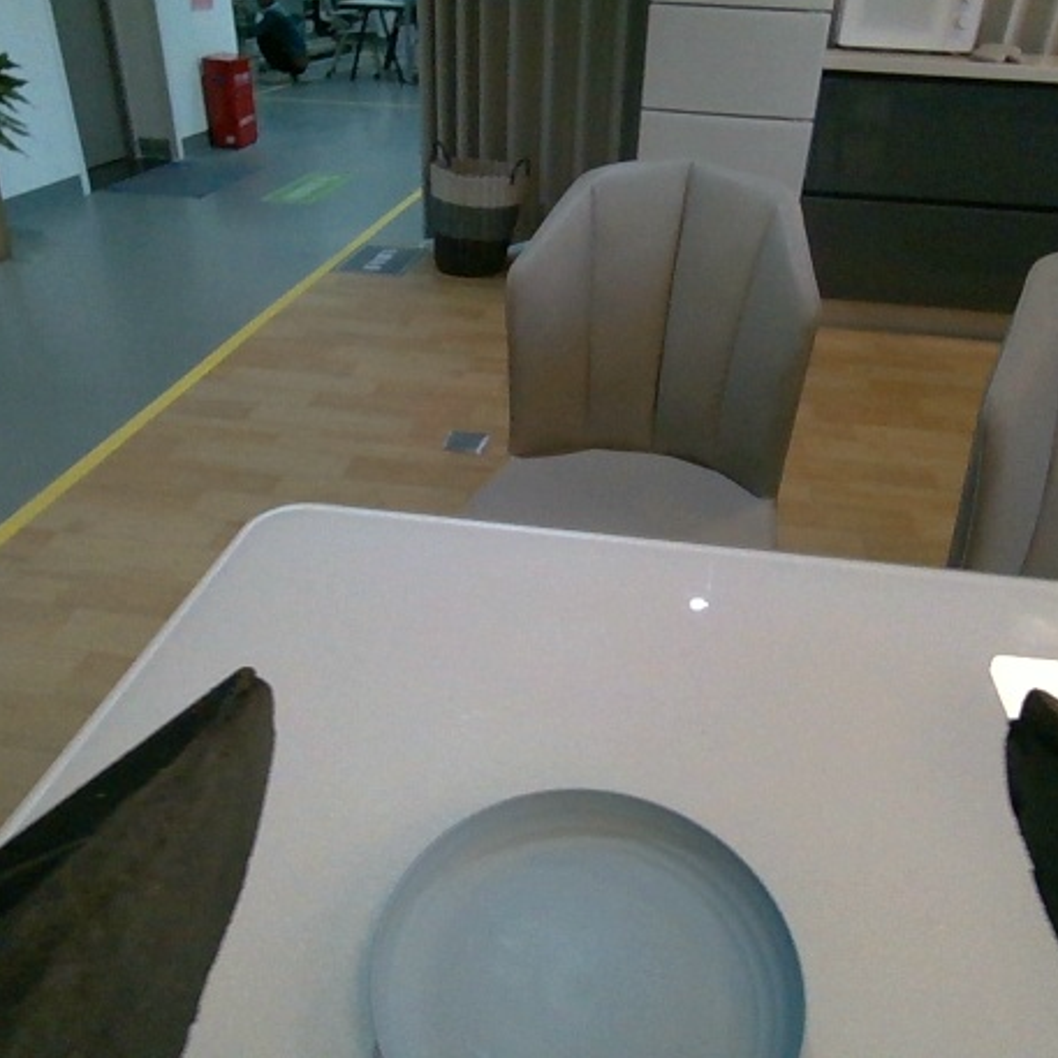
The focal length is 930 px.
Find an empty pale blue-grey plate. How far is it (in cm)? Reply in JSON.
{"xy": [582, 929], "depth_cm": 45.9}
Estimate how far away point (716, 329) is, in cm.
116.3
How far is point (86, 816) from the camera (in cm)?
7.4
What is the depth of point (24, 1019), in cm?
6.1
